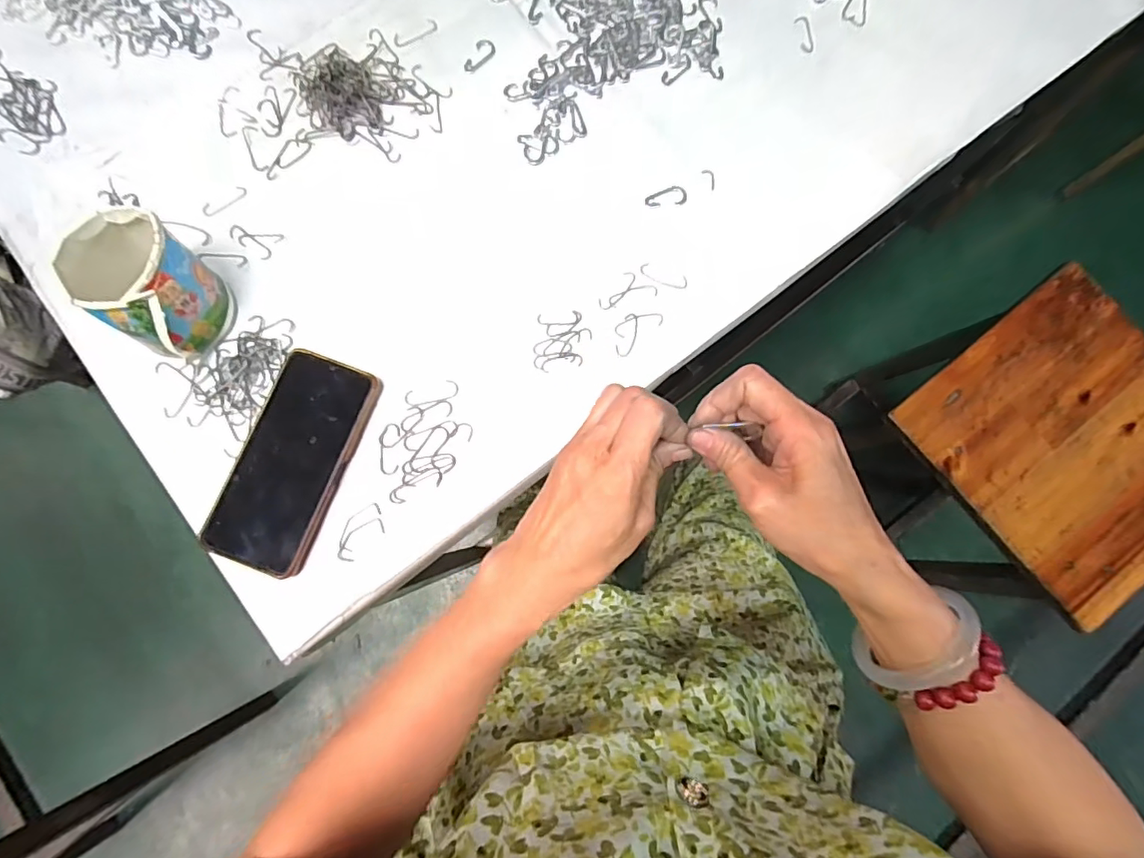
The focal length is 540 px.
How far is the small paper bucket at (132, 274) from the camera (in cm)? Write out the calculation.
Edge pixels: (78, 225), (209, 349)
True span across the view ≈ 14.0 cm
Span in the image = √((209 − 78)² + (349 − 225)²) = 180 px
Depth = focal length × true span ÷ span in the image = 540 × 14.0 ÷ 180 = 42.0 cm
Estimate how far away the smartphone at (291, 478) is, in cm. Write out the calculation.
Edge pixels: (336, 361), (244, 565)
True span across the view ≈ 17.6 cm
Span in the image = √((336 − 244)² + (565 − 361)²) = 224 px
Depth = focal length × true span ÷ span in the image = 540 × 17.6 ÷ 224 = 42.4 cm
